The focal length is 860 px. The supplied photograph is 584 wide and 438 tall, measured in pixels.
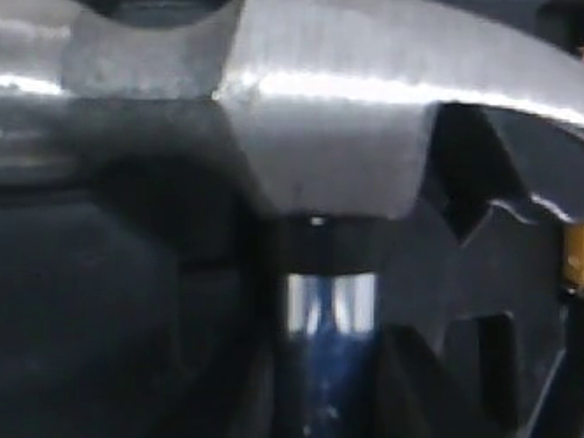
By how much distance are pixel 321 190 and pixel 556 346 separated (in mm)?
109

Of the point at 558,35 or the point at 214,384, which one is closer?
the point at 214,384

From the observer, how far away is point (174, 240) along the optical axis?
5.59 inches

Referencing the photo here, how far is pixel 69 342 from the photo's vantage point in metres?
0.135

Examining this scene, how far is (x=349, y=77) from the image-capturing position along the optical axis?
0.292ft

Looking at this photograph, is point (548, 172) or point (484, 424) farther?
point (548, 172)

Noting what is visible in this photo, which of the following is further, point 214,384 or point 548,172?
point 548,172

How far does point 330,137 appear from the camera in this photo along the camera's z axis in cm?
9.0

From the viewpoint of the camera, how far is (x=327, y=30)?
0.090 m

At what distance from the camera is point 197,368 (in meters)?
0.145

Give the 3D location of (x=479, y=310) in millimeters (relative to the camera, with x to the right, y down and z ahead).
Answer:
(38, 18, 174)

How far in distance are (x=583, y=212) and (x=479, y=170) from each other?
0.022 meters

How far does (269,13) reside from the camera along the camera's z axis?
9.0 centimetres

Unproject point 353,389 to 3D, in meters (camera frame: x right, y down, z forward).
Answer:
(0.007, 0.020, 0.104)

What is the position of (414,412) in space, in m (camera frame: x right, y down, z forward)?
(0.013, 0.020, 0.091)

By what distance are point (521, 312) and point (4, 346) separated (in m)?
0.102

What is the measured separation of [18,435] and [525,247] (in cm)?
10.3

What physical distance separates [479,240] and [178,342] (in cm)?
6.5

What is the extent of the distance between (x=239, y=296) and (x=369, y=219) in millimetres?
54

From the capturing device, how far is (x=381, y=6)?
0.093 meters

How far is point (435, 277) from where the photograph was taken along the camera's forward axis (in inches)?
6.64
